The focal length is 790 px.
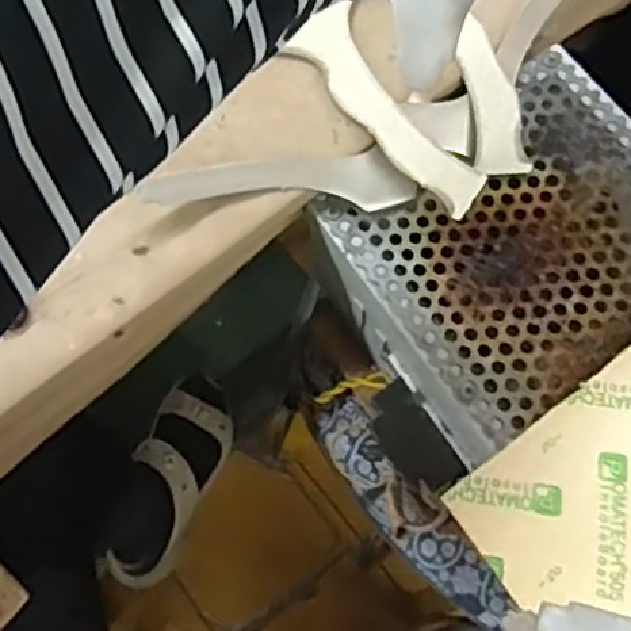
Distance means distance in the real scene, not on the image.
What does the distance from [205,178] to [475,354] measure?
186mm

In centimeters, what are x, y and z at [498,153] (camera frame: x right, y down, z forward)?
(11.3, -10.2, 48.2)

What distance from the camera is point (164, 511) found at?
96.4 centimetres

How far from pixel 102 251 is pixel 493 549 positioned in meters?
0.264

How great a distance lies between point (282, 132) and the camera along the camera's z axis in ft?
1.550

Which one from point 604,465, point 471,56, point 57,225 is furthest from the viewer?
point 471,56

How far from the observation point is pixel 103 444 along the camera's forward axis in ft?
2.330

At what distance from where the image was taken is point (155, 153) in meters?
0.247

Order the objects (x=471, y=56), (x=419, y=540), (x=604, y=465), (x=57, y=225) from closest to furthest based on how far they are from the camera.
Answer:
(x=57, y=225)
(x=604, y=465)
(x=471, y=56)
(x=419, y=540)

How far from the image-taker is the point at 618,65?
3.735 feet

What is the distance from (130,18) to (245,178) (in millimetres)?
259

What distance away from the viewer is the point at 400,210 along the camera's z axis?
484 mm

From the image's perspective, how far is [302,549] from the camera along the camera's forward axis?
3.551 feet

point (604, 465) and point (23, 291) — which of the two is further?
point (604, 465)

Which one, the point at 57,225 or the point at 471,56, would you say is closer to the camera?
the point at 57,225

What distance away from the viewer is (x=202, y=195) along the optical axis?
0.456 metres

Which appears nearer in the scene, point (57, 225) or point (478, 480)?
point (57, 225)

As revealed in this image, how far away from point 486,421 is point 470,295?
7.3 centimetres

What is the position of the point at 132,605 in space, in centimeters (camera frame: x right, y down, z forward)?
(-23.3, 35.9, 105.9)

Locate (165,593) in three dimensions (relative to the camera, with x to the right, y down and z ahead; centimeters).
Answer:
(-19.1, 34.5, 106.1)

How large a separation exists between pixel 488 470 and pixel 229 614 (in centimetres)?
72.2

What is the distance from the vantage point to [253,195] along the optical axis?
1.508ft

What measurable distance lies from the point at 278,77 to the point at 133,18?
0.282 meters
